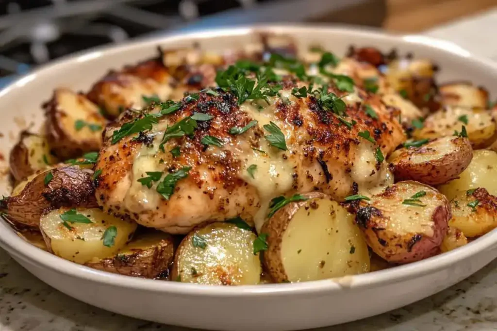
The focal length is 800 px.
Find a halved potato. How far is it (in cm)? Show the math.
Position in the image: (313, 241)
Edges: (267, 240), (365, 243)
Size in pixels = sqrt((365 - 267)^2 + (243 - 240)^2) = 98 px
Actual size ≈ 4.5 cm
Depth = focal length * actual size / size in pixels = 800 * 4.5 / 98 = 36.7 cm
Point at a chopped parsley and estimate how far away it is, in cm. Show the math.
Position in the image: (283, 203)
Edges: (269, 209), (303, 195)
Size in pixels = sqrt((303 - 269)^2 + (209 - 195)^2) = 37 px
Actual size ≈ 1.7 cm
Depth = focal length * actual size / size in pixels = 800 * 1.7 / 37 = 36.8 cm
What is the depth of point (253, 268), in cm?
37.0
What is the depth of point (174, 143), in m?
0.376
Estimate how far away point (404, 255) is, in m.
0.361
